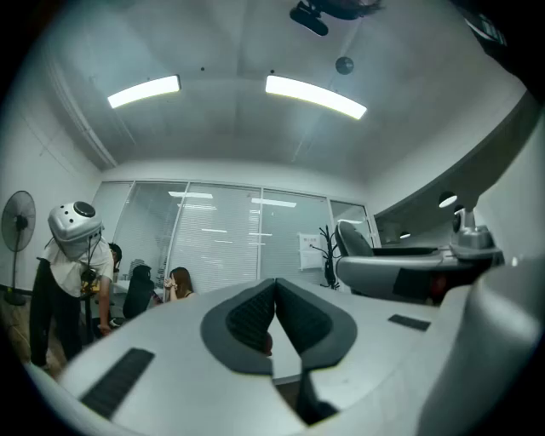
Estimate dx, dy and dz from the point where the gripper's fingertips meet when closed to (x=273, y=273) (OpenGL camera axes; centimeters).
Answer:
(0.4, -59.9, -129.6)

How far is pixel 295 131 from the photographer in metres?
2.075

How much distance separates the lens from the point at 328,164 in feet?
7.418

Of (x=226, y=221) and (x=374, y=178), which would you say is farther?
(x=374, y=178)

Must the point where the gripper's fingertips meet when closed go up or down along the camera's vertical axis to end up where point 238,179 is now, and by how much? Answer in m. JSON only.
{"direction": "up", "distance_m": 0.594}

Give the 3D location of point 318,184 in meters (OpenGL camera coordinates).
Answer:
(0.763, 0.546, -2.021)

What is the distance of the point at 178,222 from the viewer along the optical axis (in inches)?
54.21

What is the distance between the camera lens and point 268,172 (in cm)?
189.7

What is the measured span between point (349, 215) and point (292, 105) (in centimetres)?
204.2

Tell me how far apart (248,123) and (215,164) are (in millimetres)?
969

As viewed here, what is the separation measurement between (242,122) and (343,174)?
2.114m

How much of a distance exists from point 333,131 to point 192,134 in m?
2.589

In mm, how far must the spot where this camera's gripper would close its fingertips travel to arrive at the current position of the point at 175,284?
1329

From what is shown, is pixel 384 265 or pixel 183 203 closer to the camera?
pixel 384 265

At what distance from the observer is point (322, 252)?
160.2cm

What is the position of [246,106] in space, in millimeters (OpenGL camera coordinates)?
(-418, 1779, -1648)

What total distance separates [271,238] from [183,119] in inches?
99.58

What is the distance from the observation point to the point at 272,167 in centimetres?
194.5

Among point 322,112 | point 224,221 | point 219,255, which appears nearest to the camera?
point 219,255

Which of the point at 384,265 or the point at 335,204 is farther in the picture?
the point at 335,204

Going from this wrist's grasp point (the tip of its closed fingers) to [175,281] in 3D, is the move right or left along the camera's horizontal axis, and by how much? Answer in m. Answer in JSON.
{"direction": "left", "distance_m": 0.891}

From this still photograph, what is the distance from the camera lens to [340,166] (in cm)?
233.1

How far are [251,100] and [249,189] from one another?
1.434m

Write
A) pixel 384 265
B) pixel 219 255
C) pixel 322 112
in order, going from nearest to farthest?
pixel 384 265 < pixel 219 255 < pixel 322 112

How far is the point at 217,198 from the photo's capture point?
1.596 metres

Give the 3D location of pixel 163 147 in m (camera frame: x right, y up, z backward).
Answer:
(-1.918, 1.229, -1.694)

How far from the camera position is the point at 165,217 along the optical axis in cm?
135.7
